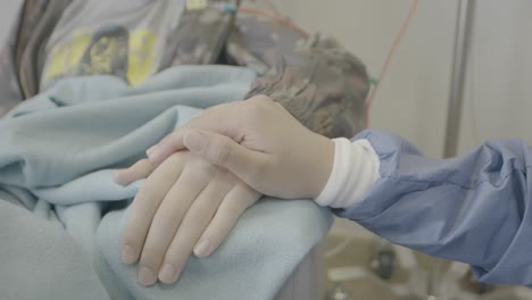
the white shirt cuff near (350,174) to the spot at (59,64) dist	451 millimeters
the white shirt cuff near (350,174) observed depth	764 millimeters
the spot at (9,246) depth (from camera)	630 millimeters
